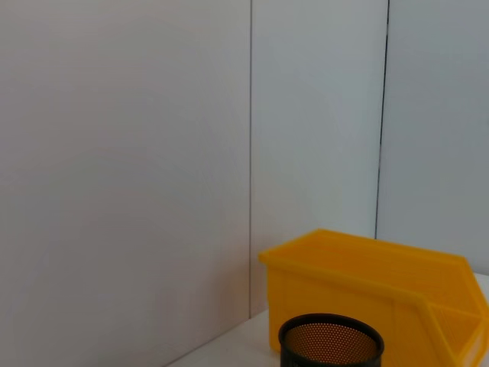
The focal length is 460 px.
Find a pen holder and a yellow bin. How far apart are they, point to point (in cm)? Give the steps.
Pen holder: at (329, 344), depth ~ 41.1 cm
Yellow bin: at (367, 291), depth ~ 44.7 cm
Gap across the image ~ 5.7 cm
Depth gap = 44.7 - 41.1 = 3.6 cm
Straight-line distance = sqrt(gap across the image**2 + depth gap**2) = sqrt(5.7**2 + 3.6**2) = 6.7 cm
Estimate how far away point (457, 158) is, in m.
0.819
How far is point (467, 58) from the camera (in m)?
0.786
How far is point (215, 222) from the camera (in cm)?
55.3
